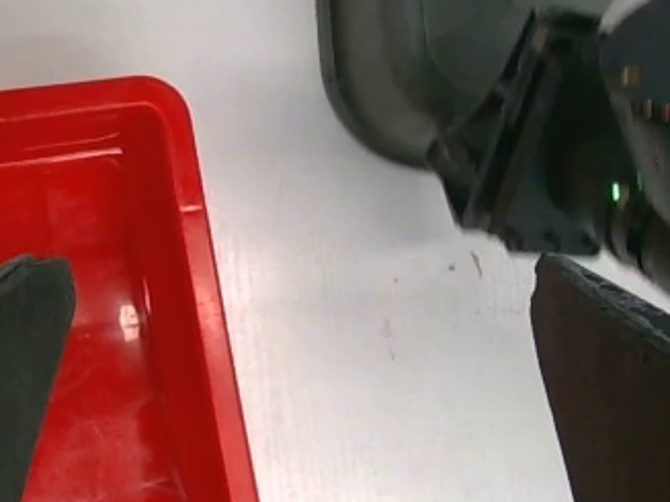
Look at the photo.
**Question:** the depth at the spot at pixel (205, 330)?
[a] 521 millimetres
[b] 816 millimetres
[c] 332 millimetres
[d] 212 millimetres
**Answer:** [c] 332 millimetres

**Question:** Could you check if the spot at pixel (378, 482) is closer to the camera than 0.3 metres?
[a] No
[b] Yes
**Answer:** [a] No

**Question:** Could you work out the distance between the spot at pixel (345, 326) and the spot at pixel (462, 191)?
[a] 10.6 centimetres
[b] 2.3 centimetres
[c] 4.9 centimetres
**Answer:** [a] 10.6 centimetres

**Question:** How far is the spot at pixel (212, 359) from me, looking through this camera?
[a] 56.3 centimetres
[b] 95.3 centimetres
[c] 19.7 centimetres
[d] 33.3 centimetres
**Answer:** [d] 33.3 centimetres

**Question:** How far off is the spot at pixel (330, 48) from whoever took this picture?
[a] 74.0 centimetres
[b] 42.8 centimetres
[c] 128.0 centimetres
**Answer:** [b] 42.8 centimetres

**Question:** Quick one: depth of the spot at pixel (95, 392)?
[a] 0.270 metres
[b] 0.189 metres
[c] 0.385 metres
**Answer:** [c] 0.385 metres

